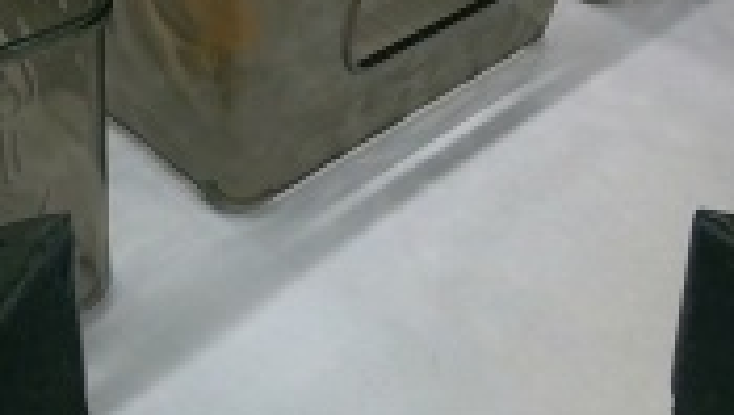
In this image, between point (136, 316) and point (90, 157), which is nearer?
point (90, 157)

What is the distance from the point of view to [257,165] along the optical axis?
0.226 metres

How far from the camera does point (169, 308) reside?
20.9 centimetres

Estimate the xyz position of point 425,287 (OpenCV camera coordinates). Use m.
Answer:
(0.014, 0.020, 0.226)

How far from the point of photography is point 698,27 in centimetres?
34.6

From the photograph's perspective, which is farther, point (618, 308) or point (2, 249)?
point (618, 308)

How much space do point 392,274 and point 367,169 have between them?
0.039 meters

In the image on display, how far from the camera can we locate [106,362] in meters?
0.195

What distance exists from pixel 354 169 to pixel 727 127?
0.128 m

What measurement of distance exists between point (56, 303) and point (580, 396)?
148mm

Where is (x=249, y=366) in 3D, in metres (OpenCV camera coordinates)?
(-0.026, 0.035, 0.200)

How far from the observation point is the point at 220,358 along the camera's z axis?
20.0cm

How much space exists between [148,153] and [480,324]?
0.099 metres

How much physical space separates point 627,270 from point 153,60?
0.437ft

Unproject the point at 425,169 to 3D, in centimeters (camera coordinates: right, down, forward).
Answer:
(1.6, -1.1, 26.0)

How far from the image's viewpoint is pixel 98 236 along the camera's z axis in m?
0.191

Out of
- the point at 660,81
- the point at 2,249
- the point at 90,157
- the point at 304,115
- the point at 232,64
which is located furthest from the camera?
the point at 660,81

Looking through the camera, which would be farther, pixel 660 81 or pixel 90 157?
pixel 660 81

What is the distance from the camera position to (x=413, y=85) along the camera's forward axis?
0.265 meters

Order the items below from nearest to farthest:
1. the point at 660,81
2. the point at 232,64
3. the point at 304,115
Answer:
the point at 232,64
the point at 304,115
the point at 660,81

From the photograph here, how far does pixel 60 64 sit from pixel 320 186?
4.09 inches

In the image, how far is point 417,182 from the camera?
10.04 inches

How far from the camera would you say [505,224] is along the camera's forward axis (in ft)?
0.814
